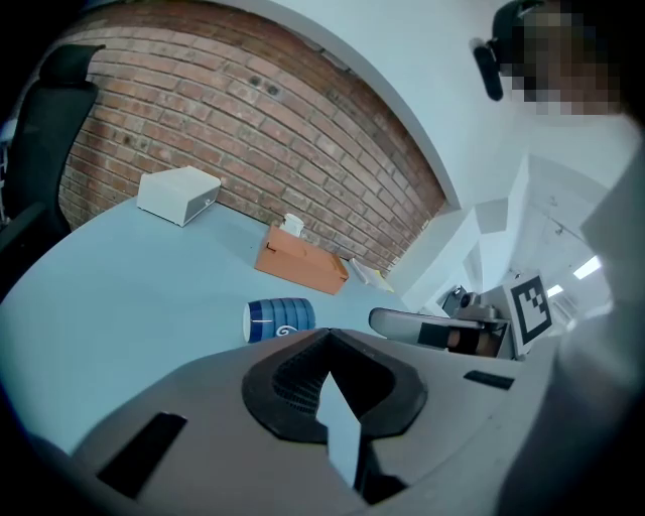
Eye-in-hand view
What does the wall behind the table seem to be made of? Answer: Reddish-brown brick
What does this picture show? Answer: It shows a gripper's view of a pale table with a few objects on it, in a room with a curved-looking brick wall.
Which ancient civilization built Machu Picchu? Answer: The Inca
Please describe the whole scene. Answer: A wide-angle camera looks past a dark gripper at a pale table holding a white box, an orange-brown tissue box and a blue striped object lying on its side. Behind the table is a brick wall under a white arch, with a black office chair on the left. On the right is a person with a blurred face, near some equipment with a black and white square marker.
Camera-to-cup near <280, 320> range in inches? Answer: Measured from the camera, the cup near <280, 320> is 7.3 inches away.
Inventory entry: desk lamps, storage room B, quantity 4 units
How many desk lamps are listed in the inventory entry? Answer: The entry lists 4 units.
